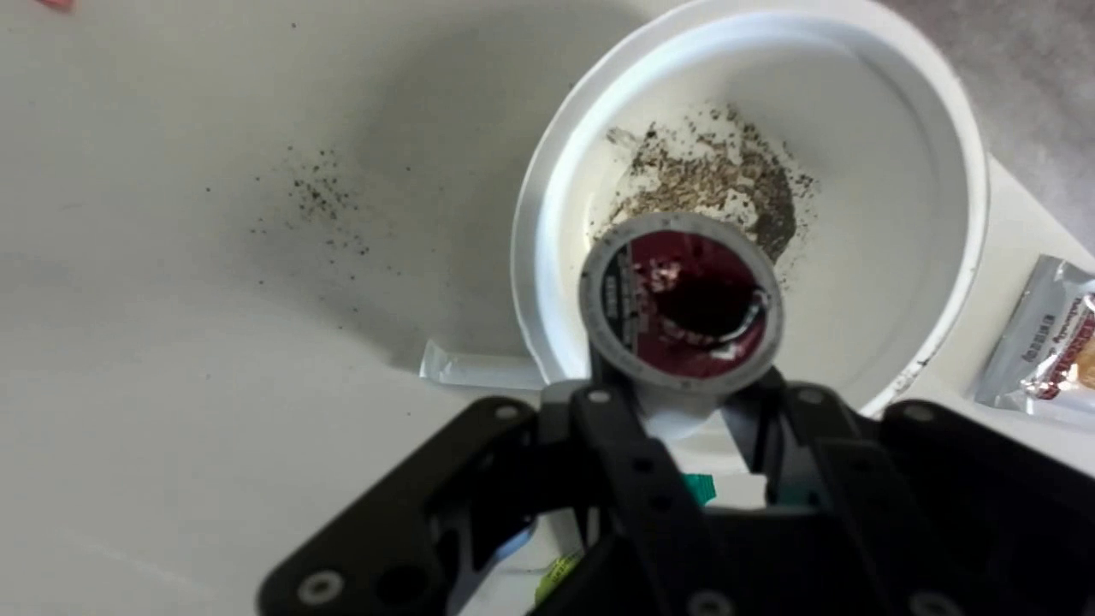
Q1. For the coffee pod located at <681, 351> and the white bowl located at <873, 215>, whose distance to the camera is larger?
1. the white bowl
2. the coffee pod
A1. 1. the white bowl

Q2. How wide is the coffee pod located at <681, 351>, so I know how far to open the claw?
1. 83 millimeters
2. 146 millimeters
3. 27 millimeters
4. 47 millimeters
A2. 4. 47 millimeters

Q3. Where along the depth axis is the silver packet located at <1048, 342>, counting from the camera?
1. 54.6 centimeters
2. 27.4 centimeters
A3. 2. 27.4 centimeters

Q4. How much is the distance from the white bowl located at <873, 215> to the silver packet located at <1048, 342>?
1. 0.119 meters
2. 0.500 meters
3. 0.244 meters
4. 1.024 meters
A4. 1. 0.119 meters

